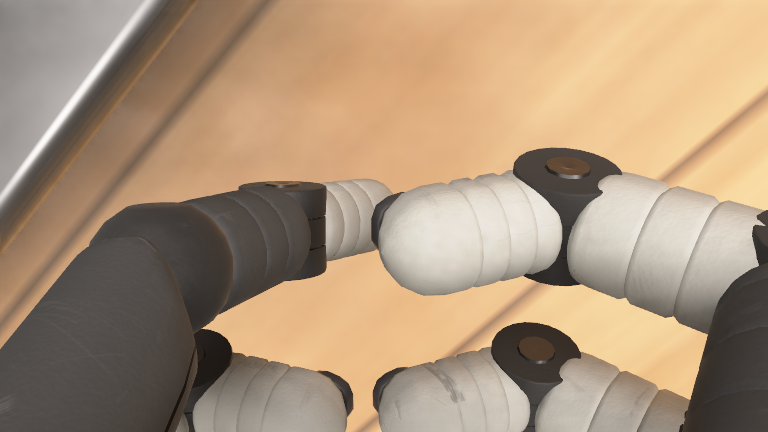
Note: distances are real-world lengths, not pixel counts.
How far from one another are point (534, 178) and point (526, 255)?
0.46 inches

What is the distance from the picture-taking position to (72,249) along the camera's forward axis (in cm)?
19.6

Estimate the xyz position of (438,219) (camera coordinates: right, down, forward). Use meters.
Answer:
(0.007, 0.000, 0.084)

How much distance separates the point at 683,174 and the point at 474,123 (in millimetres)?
73

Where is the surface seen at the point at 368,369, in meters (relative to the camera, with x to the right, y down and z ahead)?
(-0.006, 0.057, 0.230)

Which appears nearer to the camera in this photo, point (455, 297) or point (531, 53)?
point (531, 53)

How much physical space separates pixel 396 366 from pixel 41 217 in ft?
0.423

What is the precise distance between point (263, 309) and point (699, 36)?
0.160 m

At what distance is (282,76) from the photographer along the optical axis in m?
0.175

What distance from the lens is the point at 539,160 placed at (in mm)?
96

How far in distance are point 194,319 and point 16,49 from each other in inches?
3.51

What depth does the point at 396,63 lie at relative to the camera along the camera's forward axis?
17.6cm

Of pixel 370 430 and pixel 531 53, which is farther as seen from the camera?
pixel 370 430

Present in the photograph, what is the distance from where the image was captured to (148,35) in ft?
0.443

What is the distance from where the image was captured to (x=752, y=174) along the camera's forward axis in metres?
0.203

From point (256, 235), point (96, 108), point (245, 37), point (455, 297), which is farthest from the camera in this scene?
point (455, 297)

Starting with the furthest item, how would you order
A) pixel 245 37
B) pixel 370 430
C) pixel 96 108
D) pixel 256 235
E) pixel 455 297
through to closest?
pixel 370 430
pixel 455 297
pixel 245 37
pixel 96 108
pixel 256 235

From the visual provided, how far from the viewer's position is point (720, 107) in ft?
0.626

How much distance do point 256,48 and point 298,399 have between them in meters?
0.104

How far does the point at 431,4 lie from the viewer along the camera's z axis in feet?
0.554

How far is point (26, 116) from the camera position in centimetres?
13.9

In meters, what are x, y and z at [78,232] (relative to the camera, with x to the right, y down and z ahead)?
(-0.095, 0.005, 0.193)

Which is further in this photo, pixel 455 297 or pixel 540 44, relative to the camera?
pixel 455 297
